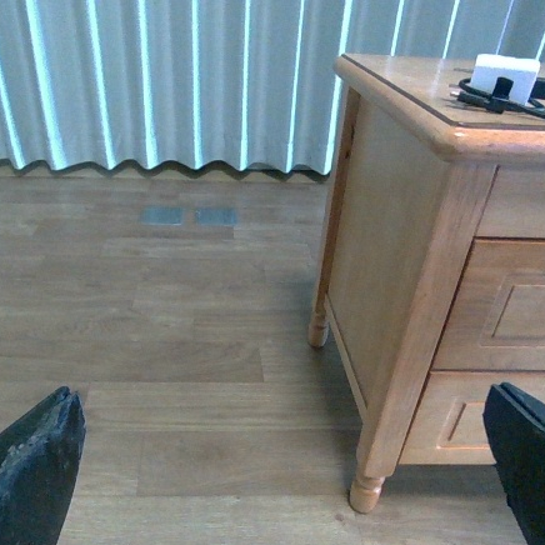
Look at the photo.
Along the approach axis, how far is the charger at (505, 78) ahead of the jaws? No need to be exact.
Roughly 14 in.
I want to point straight at the charger at (505, 78). In my camera view, up or down?
Up, in the camera frame.
Test item: indicate whether the charger at (505, 78) is located left or right of the gripper.
Right, I think.
